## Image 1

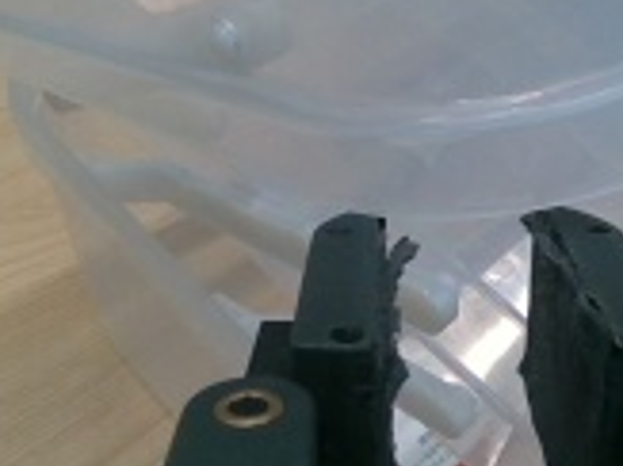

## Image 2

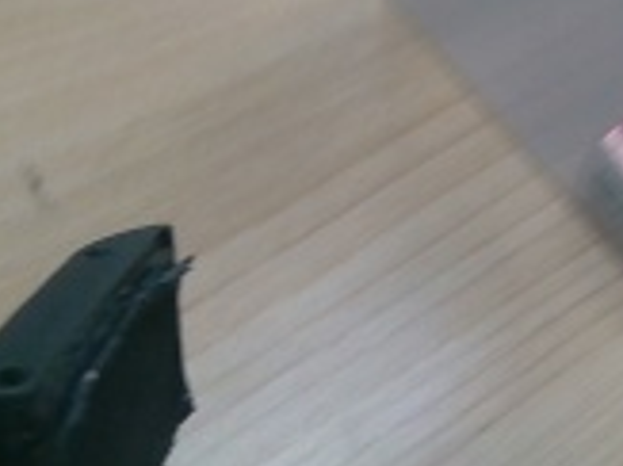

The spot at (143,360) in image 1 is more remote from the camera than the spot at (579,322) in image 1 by 181 mm.
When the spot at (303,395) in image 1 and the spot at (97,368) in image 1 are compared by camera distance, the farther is the spot at (97,368) in image 1.
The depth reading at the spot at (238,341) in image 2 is 197 mm.
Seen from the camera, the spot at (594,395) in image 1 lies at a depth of 79 mm.
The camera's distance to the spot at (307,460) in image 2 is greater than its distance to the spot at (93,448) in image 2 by 110 mm.
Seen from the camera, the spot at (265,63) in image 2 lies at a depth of 237 mm.
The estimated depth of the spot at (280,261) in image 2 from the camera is 207 mm.
